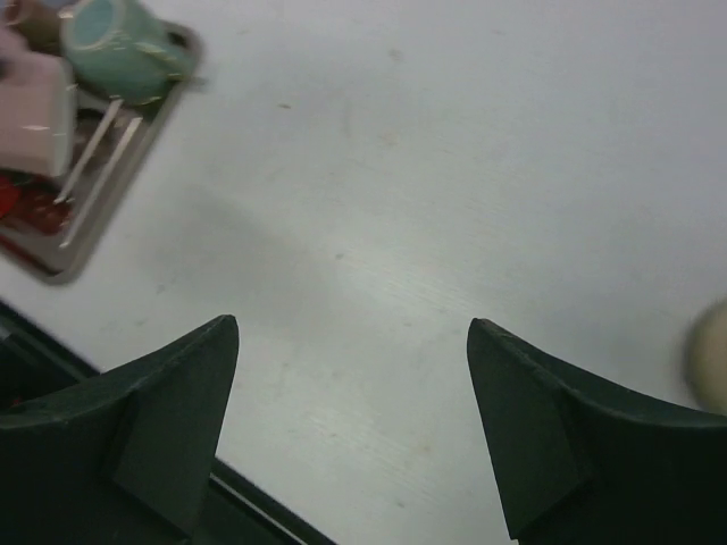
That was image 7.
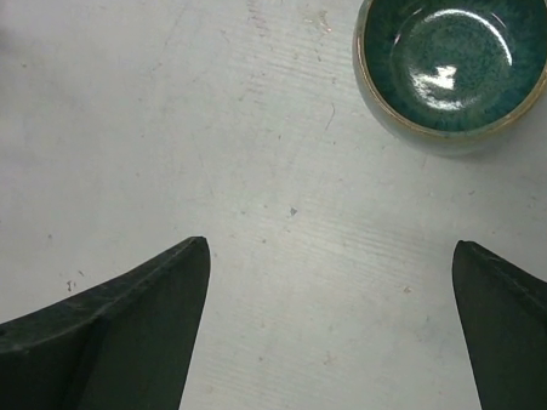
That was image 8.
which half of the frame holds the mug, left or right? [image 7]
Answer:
Left.
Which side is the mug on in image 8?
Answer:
Right.
